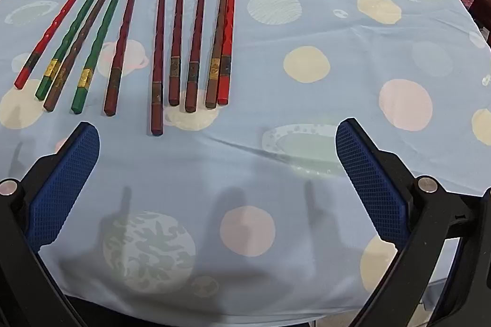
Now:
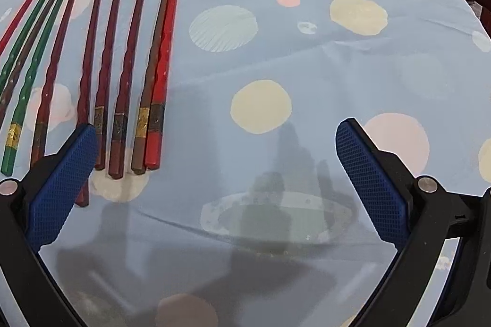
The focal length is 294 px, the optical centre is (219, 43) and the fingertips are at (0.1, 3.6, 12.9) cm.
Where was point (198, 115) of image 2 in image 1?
[258, 67]
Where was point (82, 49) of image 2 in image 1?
[154, 14]
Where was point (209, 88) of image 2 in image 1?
[266, 49]
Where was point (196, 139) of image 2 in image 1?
[257, 84]
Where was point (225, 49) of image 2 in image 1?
[277, 23]
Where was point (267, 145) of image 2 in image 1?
[313, 91]
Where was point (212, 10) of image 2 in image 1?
out of view
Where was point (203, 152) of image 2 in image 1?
[263, 93]
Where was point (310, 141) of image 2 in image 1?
[344, 92]
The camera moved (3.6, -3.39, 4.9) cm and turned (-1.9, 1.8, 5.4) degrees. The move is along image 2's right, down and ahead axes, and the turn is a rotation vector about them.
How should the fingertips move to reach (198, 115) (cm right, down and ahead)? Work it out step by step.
In image 1: (258, 67)
Lens distortion: small
Corrected for the turn = (258, 67) rotated by (1.9, -1.8, -5.4) degrees = (250, 54)
Shift in y = 54 - 115 = -61 px
Pixels from centre = 54 - 43 = 11 px
Depth = (focal length × move down - pixels from centre × move ahead) / shift = (294 × (-3.39) - 11 × 4.9) / (-61) = (-996.66 - 53.9) / (-61) = -1050.56 / (-61) = 17.2 cm
Right of the camera = (x - centre x) × depth / focal length = (198 - 219) × 17.2 / 294 = -1.2 cm
Down from the camera = (y - centre y) × depth / focal length = (115 - 43) × 17.2 / 294 = 4.2 cm
Offset = (right, down, depth) - fingertips = (-1.2, 4.2, 17.2) - (0.1, 3.6, 12.9) = (-1.3, 0.6, 4.3) cm
Between the fingers? no
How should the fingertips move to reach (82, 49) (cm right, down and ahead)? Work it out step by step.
In image 1: (154, 14)
Lens distortion: too large to triangulate
Depth by eye ≈ 21.4 cm
Right of the camera ≈ -10.8 cm
Down from the camera ≈ 0.5 cm
Offset = (right, down, depth) - fingertips = (-10.8, 0.5, 21.4) - (0.1, 3.6, 12.9) = (-10.9, -3.1, 8.5) cm
Between the fingers? no
